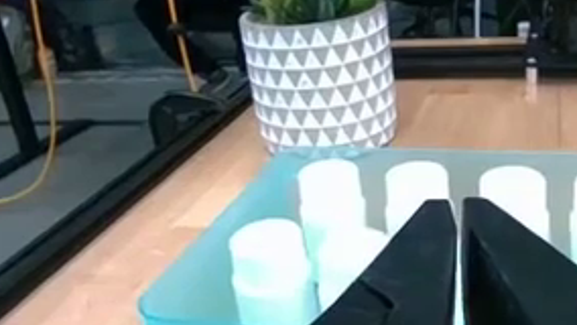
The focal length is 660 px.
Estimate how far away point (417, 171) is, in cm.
38.0
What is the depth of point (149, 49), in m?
3.58
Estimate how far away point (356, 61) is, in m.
0.55
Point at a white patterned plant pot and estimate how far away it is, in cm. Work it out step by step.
Pixel: (319, 66)
Opposite edges: (251, 84), (390, 74)
Span in the image = √((390 - 251)² + (84 - 74)²) = 139 px
Physical span ≈ 12.1 cm
Depth = focal length × physical span / span in the image = 660 × 12.1 / 139 = 57.5 cm
